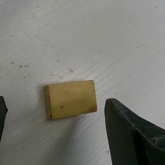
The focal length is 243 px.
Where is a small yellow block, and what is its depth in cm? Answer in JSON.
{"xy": [70, 99], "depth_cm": 15.6}
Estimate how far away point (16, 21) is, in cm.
16.0
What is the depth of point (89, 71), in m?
0.176
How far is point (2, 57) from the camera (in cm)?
15.5
